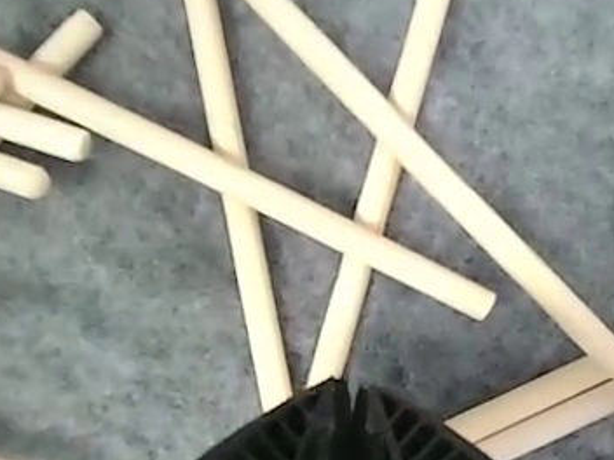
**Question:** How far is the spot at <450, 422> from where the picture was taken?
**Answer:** approx. 13.9 centimeters

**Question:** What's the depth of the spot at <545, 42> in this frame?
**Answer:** approx. 14.8 centimeters

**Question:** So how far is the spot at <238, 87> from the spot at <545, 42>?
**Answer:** approx. 5.8 centimeters

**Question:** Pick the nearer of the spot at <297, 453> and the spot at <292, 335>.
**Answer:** the spot at <297, 453>

